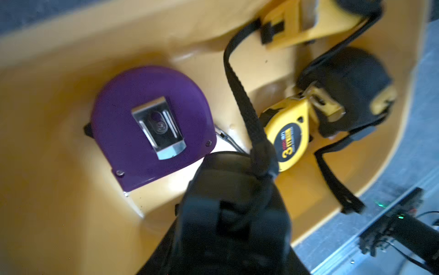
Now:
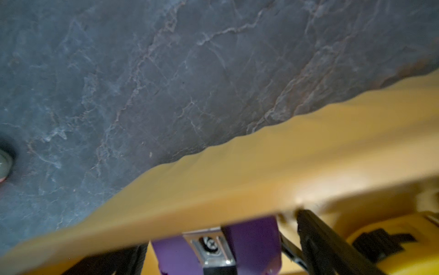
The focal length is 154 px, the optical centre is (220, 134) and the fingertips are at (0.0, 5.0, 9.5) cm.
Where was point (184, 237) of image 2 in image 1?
[133, 118]
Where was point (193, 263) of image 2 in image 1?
[147, 151]
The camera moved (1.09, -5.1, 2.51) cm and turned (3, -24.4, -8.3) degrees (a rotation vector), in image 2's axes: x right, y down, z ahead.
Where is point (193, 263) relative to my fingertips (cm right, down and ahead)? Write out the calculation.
Same point in image 1: (147, 151)
Lens distortion: small
Corrected for the turn = (147, 151) rotated by (-3, 24.4, 8.3) degrees = (215, 152)
Parallax in y = 152 − 263 = -111 px
Pixels from centre = 152 − 134 = 18 px
Depth = (focal length × move down − pixels from centre × move ahead) / parallax = (154 × (-5.1) − 18 × 2.51) / (-111) = (-785.4 − 45.18) / (-111) = -830.58 / (-111) = 7.5 cm
Right of the camera ≈ -1.3 cm
Down from the camera ≈ 5.9 cm
Offset = (right, down, depth) − fingertips = (-1.3, 5.9, 7.5) − (0.0, 5.0, 9.5) = (-1.3, 0.9, -2.0) cm
Between the fingers? yes
